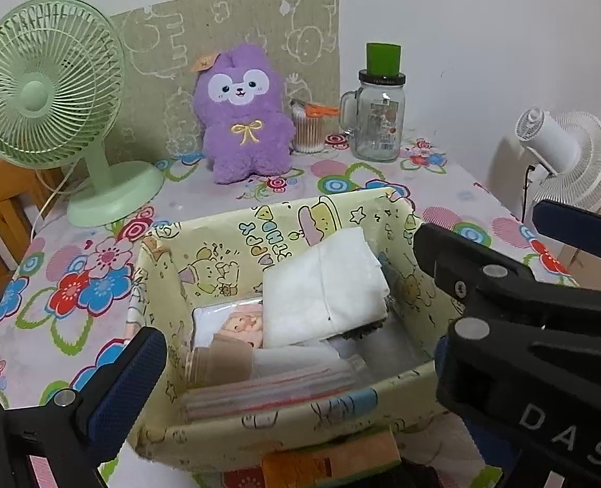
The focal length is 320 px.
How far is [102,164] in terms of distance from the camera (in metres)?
0.408

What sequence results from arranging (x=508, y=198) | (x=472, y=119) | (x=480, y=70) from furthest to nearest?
(x=508, y=198) > (x=472, y=119) > (x=480, y=70)

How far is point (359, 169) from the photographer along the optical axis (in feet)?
1.554

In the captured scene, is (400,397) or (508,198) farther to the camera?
(508,198)

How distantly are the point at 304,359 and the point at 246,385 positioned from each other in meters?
0.041

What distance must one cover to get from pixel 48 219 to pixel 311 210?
0.467 metres

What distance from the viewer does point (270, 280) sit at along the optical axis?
0.238 meters

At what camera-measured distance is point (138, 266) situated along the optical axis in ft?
0.613

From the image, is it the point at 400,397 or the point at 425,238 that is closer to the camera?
the point at 425,238

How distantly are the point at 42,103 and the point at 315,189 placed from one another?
0.364 meters

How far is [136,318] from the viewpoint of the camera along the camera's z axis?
0.522ft

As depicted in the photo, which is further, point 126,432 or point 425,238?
point 425,238

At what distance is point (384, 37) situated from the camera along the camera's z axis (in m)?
0.493

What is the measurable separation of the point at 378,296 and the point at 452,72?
60.1cm

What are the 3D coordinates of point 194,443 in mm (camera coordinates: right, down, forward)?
(-43, 82, 109)

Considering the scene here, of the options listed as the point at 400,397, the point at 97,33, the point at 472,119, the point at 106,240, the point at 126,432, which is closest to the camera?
the point at 126,432

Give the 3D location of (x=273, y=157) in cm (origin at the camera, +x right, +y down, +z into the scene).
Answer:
(-3.8, -12.3, 44.9)

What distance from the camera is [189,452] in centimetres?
11.4

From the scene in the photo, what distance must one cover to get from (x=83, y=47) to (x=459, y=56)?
66.7 centimetres

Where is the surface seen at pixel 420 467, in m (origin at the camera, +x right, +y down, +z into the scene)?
(0.074, 0.139, 0.154)

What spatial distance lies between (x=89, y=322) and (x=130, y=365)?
0.252m

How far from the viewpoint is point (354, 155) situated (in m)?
0.510

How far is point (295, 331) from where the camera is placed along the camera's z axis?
203 mm
